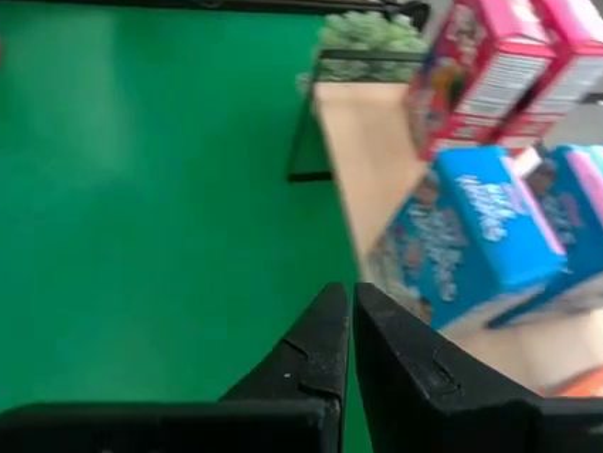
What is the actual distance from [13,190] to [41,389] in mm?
199

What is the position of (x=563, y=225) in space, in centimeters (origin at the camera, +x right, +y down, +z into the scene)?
(14.4, -0.1, 24.8)

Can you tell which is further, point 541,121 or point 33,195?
point 33,195

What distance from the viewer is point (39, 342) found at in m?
0.40

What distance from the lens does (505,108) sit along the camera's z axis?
331 millimetres

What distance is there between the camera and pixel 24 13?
0.58 meters

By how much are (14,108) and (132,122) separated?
0.399 ft

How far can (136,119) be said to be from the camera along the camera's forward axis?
53.2 cm

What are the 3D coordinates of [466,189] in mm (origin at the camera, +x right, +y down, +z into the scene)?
(77, -17, 215)

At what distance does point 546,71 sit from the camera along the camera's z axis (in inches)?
12.71

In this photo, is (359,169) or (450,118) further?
(359,169)

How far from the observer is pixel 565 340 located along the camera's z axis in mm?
327

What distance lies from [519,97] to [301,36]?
393mm

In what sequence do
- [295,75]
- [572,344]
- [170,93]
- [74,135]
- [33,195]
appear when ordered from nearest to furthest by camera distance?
[572,344] < [33,195] < [74,135] < [170,93] < [295,75]

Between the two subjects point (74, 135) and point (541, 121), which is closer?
point (541, 121)

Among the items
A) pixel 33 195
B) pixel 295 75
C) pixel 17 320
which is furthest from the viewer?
pixel 295 75

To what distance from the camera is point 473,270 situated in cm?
21.3

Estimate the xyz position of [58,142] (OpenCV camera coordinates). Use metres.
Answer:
(-0.256, -0.089, 0.497)

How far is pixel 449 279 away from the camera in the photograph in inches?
9.15

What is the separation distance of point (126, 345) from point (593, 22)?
0.44 m

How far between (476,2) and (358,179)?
14.6cm

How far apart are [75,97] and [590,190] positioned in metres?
0.52

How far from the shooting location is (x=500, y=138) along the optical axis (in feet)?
1.23
